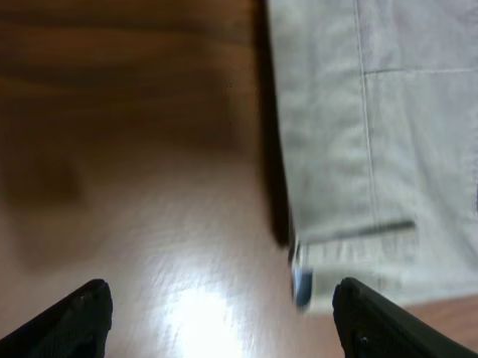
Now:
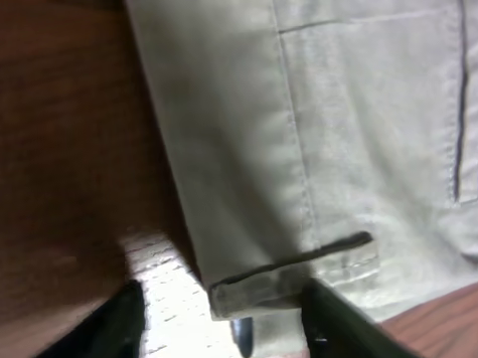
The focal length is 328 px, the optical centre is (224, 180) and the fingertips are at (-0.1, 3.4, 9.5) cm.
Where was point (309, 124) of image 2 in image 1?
[378, 136]
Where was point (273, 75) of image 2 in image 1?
[357, 101]
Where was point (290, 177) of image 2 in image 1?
[361, 172]
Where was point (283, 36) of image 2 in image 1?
[366, 76]
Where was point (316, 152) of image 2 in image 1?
[381, 155]
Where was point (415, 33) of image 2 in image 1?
[452, 83]
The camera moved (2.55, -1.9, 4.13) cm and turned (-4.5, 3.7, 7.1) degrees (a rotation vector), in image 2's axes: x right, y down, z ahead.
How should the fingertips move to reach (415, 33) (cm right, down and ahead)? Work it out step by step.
In image 1: (452, 83)
Lens distortion: small
With the camera's turn undone = (452, 83) rotated by (4.5, -3.7, -7.1) degrees = (413, 33)
Parallax in x = 413 - 415 = -2 px, too small to triangulate
Depth ≈ 12.3 cm
Right of the camera ≈ 7.3 cm
Down from the camera ≈ -5.6 cm
Offset = (right, down, depth) - fingertips = (7.3, -5.6, 12.3) - (-0.1, 3.4, 9.5) = (7.4, -9.0, 2.8) cm
Is that point where the fingertips would close? no
